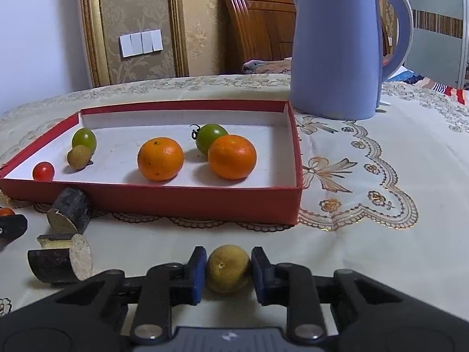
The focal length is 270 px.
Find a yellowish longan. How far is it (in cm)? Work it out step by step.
Location: (228, 269)
Endpoints: (225, 294), (230, 244)
Span in pixels = √((230 - 225)² + (294 - 244)²) = 50 px
True span ≈ 2.6 cm
Distance from the camera = focal length · true span / span in pixels = 270 · 2.6 / 50 = 14.0 cm
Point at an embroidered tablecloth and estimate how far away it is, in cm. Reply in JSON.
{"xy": [402, 211], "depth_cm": 19.6}
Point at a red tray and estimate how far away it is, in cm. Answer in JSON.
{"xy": [149, 198], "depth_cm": 19.6}
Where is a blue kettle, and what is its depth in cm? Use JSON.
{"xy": [340, 41], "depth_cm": 32.1}
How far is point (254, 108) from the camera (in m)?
0.335
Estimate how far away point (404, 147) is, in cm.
29.0
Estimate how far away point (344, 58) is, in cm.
33.1
